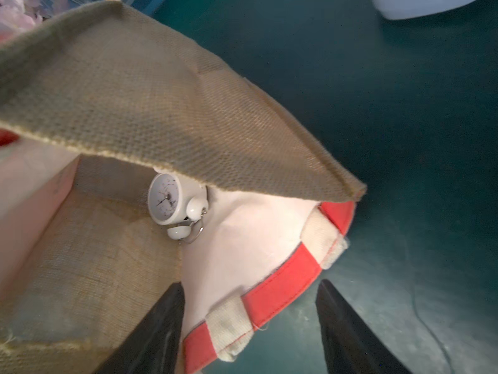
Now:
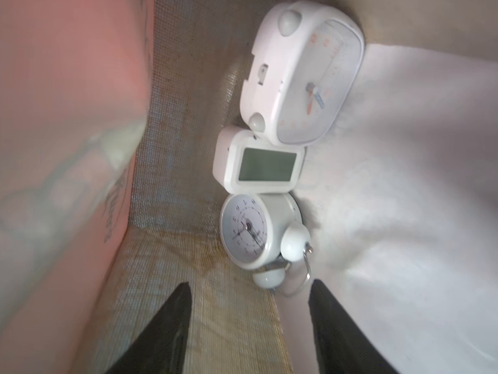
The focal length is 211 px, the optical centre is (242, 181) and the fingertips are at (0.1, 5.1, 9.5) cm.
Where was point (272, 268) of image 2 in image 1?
[181, 225]
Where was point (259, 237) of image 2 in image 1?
[174, 204]
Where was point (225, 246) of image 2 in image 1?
[150, 211]
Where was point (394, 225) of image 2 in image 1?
[250, 197]
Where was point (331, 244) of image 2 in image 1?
[220, 210]
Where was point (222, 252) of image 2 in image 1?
[147, 215]
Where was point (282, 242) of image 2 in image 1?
[187, 206]
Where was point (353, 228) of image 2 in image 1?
[232, 200]
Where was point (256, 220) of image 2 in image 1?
[174, 192]
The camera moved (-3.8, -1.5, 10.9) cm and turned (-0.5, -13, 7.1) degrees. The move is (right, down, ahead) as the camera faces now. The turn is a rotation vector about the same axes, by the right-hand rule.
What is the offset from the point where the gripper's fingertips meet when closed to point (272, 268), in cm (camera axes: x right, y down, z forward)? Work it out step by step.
Match in image 1: (181, 225)
Lens distortion: small
Corrected for the turn = (181, 225) rotated by (0.5, 13, -7.1) degrees = (236, 226)
Shift in y = 226 - 268 = -42 px
Pixels from centre = 226 - 181 = 45 px
Depth = (focal length · move down - pixels from centre · move ahead) / shift = (211 · (-1.5) - 45 · 10.9) / (-42) = (-316.5 - 490.5) / (-42) = -807 / (-42) = 19.2 cm
Right of the camera ≈ 2.7 cm
Down from the camera ≈ 7.4 cm
From the fingertips = (right, down, depth) - fingertips = (2.7, 7.4, 19.2) - (0.1, 5.1, 9.5) = (2.6, 2.3, 9.7) cm
Is that point where the fingertips would close? no
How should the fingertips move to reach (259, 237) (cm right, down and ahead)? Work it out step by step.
Match in image 1: (174, 204)
Lens distortion: small
Corrected for the turn = (174, 204) rotated by (0.5, 13, -7.1) degrees = (227, 206)
Shift in x = 227 - 259 = -32 px
Pixels from centre = 227 - 242 = -15 px
Depth = (focal length · move right - pixels from centre · move ahead) / shift = (211 · (-3.8) - (-15) · 10.9) / (-32) = (-801.8 - (-163.5)) / (-32) = -638.3 / (-32) = 19.9 cm
Right of the camera ≈ 1.5 cm
Down from the camera ≈ 4.9 cm
From the fingertips = (right, down, depth) - fingertips = (1.5, 4.9, 19.9) - (0.1, 5.1, 9.5) = (1.4, -0.2, 10.4) cm
Is that point where the fingertips would close? no
